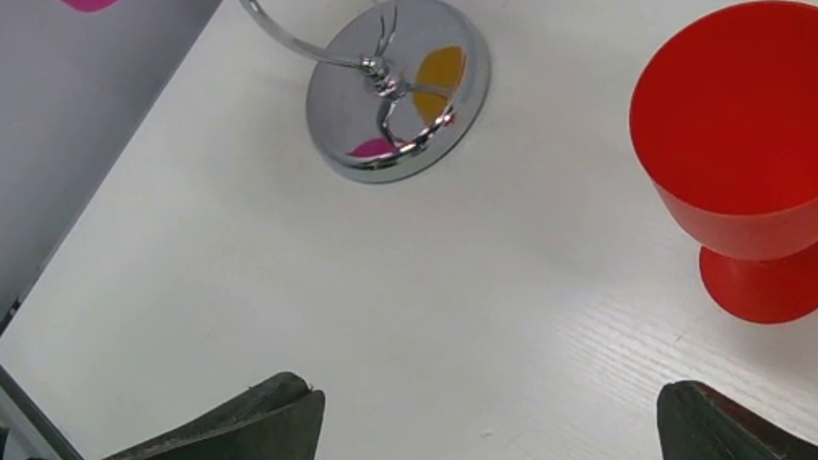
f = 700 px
- To tow the red plastic goblet further from the centre of the photo, which side of it should the rope be tied to, left or right?
- right
- If the red plastic goblet were moved to the opposite side of the gripper, would it then be to the left of the gripper from the camera's view?
- yes
